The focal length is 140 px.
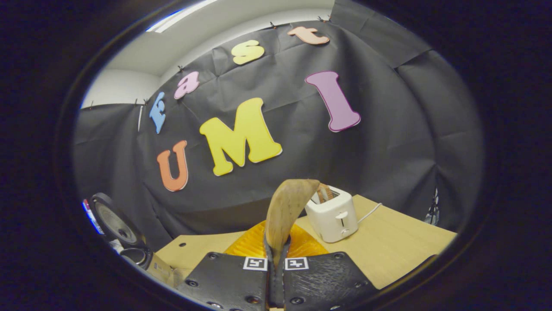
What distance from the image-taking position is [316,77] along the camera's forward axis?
0.48 metres

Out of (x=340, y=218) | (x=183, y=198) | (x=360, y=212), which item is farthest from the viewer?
(x=183, y=198)

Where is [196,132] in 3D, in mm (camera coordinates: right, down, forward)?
(-419, -220, 664)

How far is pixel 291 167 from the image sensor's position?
571 mm

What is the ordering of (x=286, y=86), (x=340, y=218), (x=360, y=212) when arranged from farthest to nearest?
(x=286, y=86), (x=360, y=212), (x=340, y=218)

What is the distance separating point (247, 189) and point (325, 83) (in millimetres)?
642

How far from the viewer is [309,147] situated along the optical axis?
541mm

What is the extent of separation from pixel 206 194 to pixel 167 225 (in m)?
0.59

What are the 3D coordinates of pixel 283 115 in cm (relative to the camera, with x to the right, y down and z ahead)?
(3.6, -24.4, 54.9)

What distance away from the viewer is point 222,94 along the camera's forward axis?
613mm

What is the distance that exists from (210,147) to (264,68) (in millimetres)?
533

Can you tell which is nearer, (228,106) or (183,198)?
(228,106)

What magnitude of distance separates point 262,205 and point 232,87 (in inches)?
26.97

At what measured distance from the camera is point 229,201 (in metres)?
0.65

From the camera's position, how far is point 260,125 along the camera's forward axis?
0.58 meters

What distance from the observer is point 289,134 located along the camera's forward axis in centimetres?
55.3

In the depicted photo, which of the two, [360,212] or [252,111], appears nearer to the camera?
[360,212]

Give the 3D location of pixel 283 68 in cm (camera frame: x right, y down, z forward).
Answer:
(4.1, -54.0, 52.0)

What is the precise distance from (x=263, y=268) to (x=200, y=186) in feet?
2.38

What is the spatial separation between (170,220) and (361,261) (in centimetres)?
115.3

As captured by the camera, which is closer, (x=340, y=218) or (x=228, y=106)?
(x=340, y=218)

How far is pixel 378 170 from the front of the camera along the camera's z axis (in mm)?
512

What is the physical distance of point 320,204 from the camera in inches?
15.90
